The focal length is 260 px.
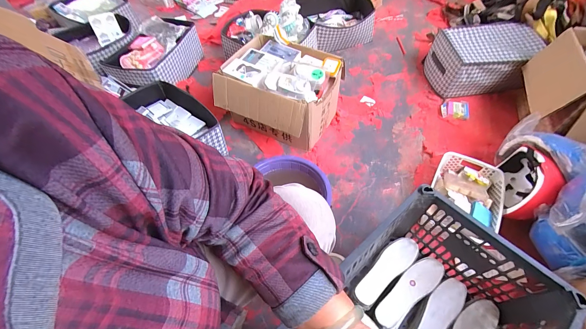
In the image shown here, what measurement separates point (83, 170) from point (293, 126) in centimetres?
74.9

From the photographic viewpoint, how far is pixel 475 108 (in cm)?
117.7

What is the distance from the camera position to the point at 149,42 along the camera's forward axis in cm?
135.0

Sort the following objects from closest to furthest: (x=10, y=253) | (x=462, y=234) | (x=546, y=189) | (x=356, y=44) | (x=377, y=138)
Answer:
(x=10, y=253)
(x=462, y=234)
(x=546, y=189)
(x=377, y=138)
(x=356, y=44)

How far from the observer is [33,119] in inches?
5.50

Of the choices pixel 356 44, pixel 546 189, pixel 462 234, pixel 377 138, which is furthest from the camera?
pixel 356 44

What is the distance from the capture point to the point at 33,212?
0.137m

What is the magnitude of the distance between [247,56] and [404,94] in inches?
29.29

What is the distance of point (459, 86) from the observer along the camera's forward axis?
1168mm

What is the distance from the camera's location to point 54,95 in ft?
0.498

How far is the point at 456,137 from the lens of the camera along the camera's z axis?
3.562ft

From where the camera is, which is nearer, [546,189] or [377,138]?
[546,189]

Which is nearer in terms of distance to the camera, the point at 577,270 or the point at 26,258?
the point at 26,258

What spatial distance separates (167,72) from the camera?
130.3 centimetres

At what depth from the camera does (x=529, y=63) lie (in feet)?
3.487

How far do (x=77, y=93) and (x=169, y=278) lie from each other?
0.535ft

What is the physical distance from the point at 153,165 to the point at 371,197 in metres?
0.837

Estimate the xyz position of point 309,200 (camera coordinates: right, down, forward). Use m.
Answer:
(0.025, 0.053, 0.393)

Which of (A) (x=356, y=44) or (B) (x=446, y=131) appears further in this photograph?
(A) (x=356, y=44)

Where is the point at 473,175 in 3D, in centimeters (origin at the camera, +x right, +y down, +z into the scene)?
(61.4, 3.7, 89.4)

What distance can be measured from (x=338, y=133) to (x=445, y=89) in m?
0.535

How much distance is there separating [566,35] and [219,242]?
133.3 centimetres

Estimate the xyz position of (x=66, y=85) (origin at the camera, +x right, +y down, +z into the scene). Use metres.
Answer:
(-0.138, -0.048, 0.160)
